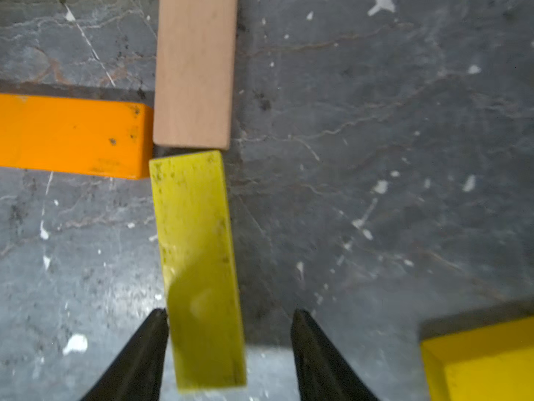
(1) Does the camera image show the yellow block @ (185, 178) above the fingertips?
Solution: yes
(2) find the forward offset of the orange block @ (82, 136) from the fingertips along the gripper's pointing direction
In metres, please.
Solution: 0.032
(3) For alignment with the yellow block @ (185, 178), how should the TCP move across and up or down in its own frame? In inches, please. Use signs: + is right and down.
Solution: (-0.8, -1.8)
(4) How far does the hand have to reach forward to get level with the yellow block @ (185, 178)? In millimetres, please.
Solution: 24
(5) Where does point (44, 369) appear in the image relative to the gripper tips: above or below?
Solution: below
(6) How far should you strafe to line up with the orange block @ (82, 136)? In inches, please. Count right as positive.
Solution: -2.4
